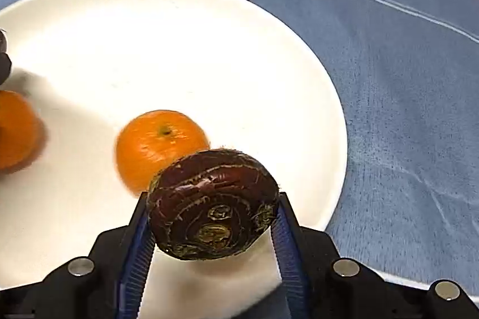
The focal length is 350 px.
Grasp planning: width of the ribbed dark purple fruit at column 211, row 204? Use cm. 3.9 centimetres
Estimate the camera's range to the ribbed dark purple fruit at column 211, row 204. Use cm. 9.5 centimetres
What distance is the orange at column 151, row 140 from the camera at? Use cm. 15.0 centimetres
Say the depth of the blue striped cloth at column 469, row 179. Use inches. 7.5 inches
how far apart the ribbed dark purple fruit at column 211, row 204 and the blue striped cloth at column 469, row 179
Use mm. 199 millimetres
